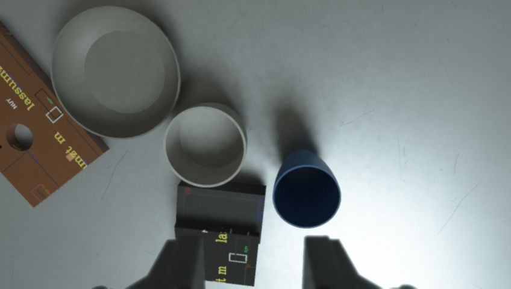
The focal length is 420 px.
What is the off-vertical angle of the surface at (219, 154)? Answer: 90°
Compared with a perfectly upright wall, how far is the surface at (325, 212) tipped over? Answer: 3°
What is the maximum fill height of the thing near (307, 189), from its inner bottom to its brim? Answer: 7.4 cm
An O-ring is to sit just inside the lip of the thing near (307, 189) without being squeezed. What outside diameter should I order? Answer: 6.0 cm
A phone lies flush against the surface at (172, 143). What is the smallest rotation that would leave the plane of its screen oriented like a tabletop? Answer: 86°
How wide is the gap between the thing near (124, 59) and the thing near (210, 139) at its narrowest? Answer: 0.7 cm
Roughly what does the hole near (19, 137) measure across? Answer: 3.1 cm
